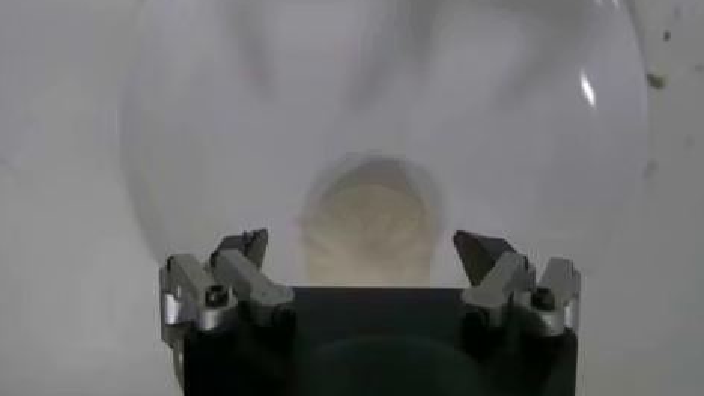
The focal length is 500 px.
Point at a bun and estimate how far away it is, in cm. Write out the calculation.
Location: (367, 222)
Edge pixels: (303, 235), (433, 235)
Size in the image = 433 - 303 = 130 px
Real size ≈ 8.3 cm
Distance from the camera = focal length * real size / size in the image = 500 * 8.3 / 130 = 31.9 cm
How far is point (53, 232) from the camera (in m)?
0.315
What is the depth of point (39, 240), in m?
0.315
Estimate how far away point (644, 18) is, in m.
0.322
